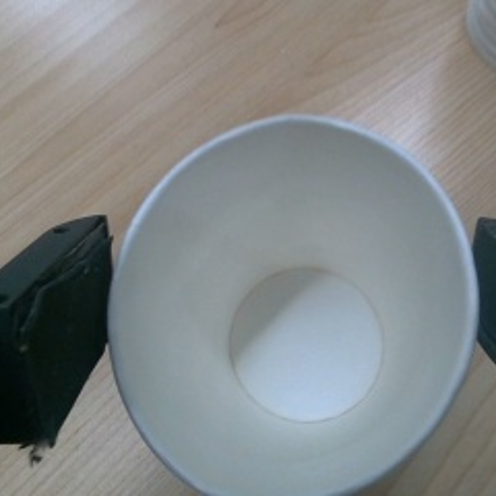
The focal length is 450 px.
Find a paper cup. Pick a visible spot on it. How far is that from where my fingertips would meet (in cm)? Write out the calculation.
Where the fingertips would meet: at (302, 256), depth: about 11.2 cm
Paper cup: at (294, 311), depth: about 15.2 cm
Forward = object depth - fingertip depth = 15.2 - 11.2 = 4.0 cm
Right of the fingertips: about 0.1 cm
Down from the fingertips: about 1.9 cm
Straight-line distance = sqrt(forward^2 + right^2 + down^2) = sqrt(4.0^2 + 0.1^2 + 1.9^2) = 4.4 cm
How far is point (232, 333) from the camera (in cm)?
15.2
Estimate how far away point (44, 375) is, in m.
0.070
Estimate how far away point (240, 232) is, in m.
0.121
